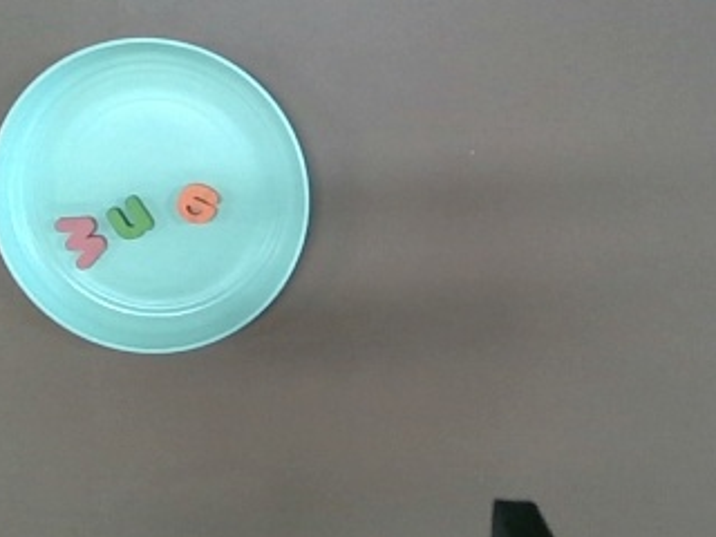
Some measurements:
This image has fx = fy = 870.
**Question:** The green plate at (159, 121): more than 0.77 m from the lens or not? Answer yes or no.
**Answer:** no

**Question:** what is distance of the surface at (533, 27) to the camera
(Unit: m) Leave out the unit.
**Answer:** 0.534

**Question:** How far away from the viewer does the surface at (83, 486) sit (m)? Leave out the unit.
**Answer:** 0.602

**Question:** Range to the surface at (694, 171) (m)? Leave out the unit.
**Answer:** 0.563

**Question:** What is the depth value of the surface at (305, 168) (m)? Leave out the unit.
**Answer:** 0.523

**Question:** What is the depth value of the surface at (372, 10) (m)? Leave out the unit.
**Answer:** 0.526

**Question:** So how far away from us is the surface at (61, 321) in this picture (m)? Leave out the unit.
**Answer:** 0.545

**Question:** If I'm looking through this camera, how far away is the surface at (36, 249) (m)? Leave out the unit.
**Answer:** 0.544

